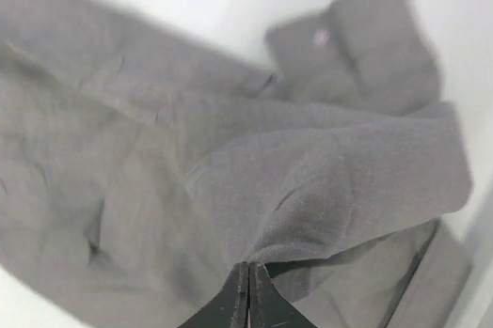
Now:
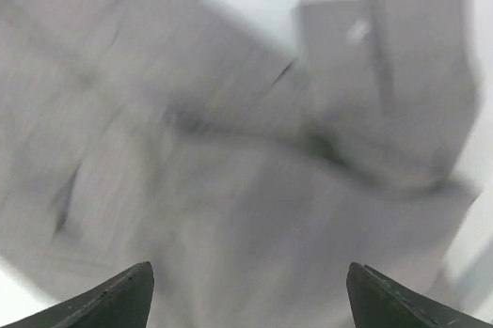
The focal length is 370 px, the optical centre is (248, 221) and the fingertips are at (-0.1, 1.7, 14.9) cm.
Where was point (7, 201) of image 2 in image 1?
[45, 243]
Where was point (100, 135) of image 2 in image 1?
[119, 168]
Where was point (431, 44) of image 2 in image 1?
[386, 35]
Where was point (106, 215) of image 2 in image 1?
[133, 238]
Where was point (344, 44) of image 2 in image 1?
[312, 51]
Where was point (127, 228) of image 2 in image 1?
[152, 247]
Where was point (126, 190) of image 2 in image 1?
[147, 212]
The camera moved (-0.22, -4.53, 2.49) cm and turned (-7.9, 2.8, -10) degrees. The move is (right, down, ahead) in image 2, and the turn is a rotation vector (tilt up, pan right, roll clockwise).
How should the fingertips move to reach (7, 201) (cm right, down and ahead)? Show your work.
Same point in image 1: (45, 243)
Lens distortion: small
With the camera's turn undone = (45, 243) rotated by (7.9, -2.8, 10) degrees = (23, 153)
Disparity in y = 153 - 201 = -48 px
Pixels from centre = 153 - 221 = -68 px
Depth = (focal length × move down - pixels from centre × move ahead) / disparity = (370 × (-4.53) - (-68) × 2.49) / (-48) = (-1676.1 - (-169.32)) / (-48) = -1506.78 / (-48) = 31.4 cm
Right of the camera = (x - centre x) × depth / focal length = (7 - 248) × 31.4 / 370 = -20.5 cm
Down from the camera = (y - centre y) × depth / focal length = (201 - 221) × 31.4 / 370 = -1.7 cm
From the fingertips = (right, down, depth) - fingertips = (-20.5, -1.7, 31.4) - (-0.1, 1.7, 14.9) = (-20.4, -3.4, 16.5) cm
Between the fingers? no
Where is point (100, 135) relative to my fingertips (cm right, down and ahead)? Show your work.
Same point in image 1: (119, 168)
Lens distortion: small
With the camera's turn undone = (119, 168) rotated by (7.9, -2.8, 10) degrees = (110, 89)
Disparity in y = 89 - 135 = -46 px
Pixels from centre = 89 - 221 = -132 px
Depth = (focal length × move down - pixels from centre × move ahead) / disparity = (370 × (-4.53) - (-132) × 2.49) / (-46) = (-1676.1 - (-328.68)) / (-46) = -1347.42 / (-46) = 29.3 cm
Right of the camera = (x - centre x) × depth / focal length = (100 - 248) × 29.3 / 370 = -11.7 cm
Down from the camera = (y - centre y) × depth / focal length = (135 - 221) × 29.3 / 370 = -6.8 cm
From the fingertips = (right, down, depth) - fingertips = (-11.7, -6.8, 29.3) - (-0.1, 1.7, 14.9) = (-11.6, -8.5, 14.4) cm
Between the fingers? no
